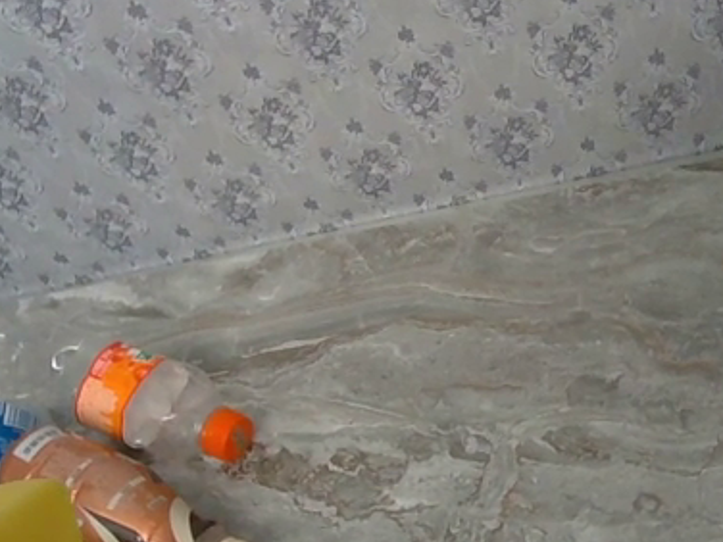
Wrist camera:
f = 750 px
<question>Compute the norm of the vector from the spot at (164, 458) to the orange-capped bottle at (150, 402).</question>
<answer>4.0 centimetres</answer>
<question>Compute the norm of the vector from the spot at (327, 104) to the spot at (681, 106).</question>
<answer>27.3 centimetres</answer>
<question>Compute the norm of the vector from the spot at (552, 183) to the spot at (327, 122).</question>
<answer>18.4 centimetres</answer>
<question>Compute the norm of the vector from the spot at (579, 139) to the spot at (24, 256).</question>
<answer>48.6 centimetres</answer>
<question>I need to know which of the spot at (681, 106) and the spot at (24, 256) is farther from the camera.</question>
<answer>the spot at (24, 256)</answer>
<question>From this vantage point, how far off is the orange-capped bottle at (150, 402)?</question>
<answer>49.3 centimetres</answer>
<question>How much farther into the scene does the spot at (552, 183) lie than the spot at (164, 458)?</question>
<answer>8.3 centimetres</answer>
